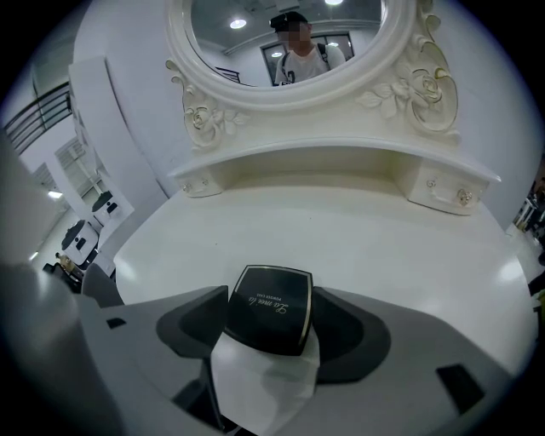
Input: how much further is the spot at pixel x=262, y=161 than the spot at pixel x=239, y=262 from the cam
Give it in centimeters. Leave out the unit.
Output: 15
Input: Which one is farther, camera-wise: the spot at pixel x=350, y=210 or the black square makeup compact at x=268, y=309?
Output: spot at pixel x=350, y=210
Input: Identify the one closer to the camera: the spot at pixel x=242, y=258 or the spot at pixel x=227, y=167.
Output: spot at pixel x=242, y=258
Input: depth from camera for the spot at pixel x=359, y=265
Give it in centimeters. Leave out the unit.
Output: 11
